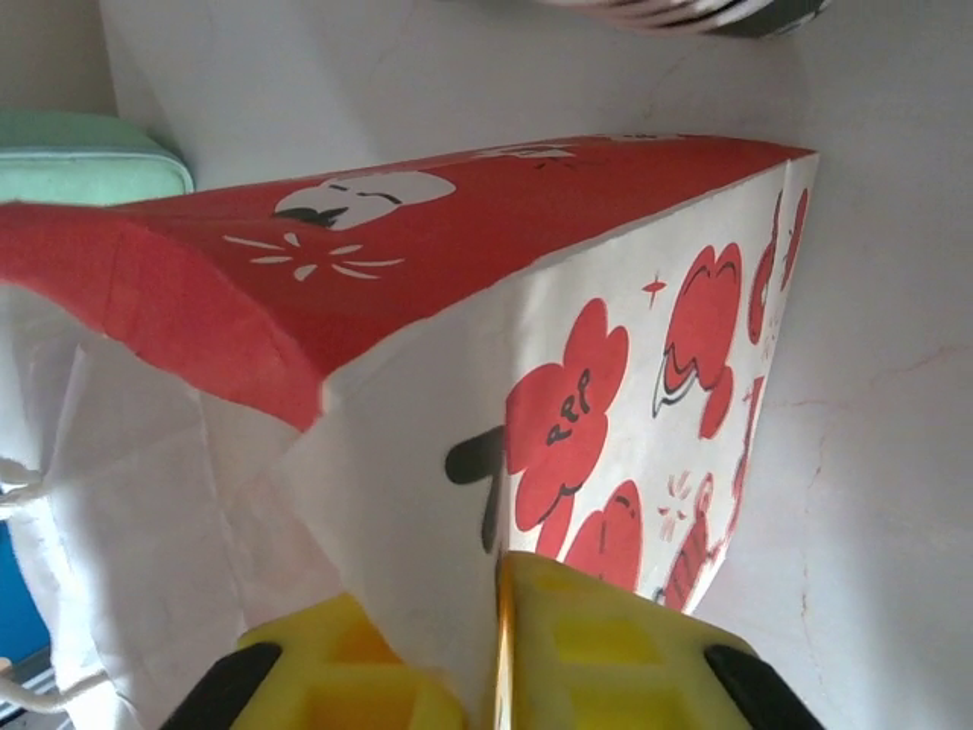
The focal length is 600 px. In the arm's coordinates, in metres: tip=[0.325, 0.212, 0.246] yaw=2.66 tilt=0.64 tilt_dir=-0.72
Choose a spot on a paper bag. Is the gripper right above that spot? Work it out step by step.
Paper bag: at (566, 304)
Going straight down, the gripper lands at: (566, 511)
Offset right in the picture ≈ 0.001 m
Offset up in the picture ≈ 0.040 m
Picture right, in the arm's axes = (cos(yaw), sin(yaw)) = (cos(2.66), sin(2.66)) = (-0.886, 0.463)
Picture up, in the arm's axes = (-sin(yaw), cos(yaw)) = (-0.463, -0.886)
Move = offset right * picture right + offset up * picture up = 0.001 * (-0.886, 0.463) + 0.040 * (-0.463, -0.886) = (-0.019, -0.035) m
Target = tip + move = (0.325, 0.212) + (-0.019, -0.035) = (0.306, 0.177) m
Length of the move = sqrt((-0.019)^2 + (-0.035)^2) = 0.040 m
Lined up (within 0.02 m)? 0.040 >= 0.02, so no
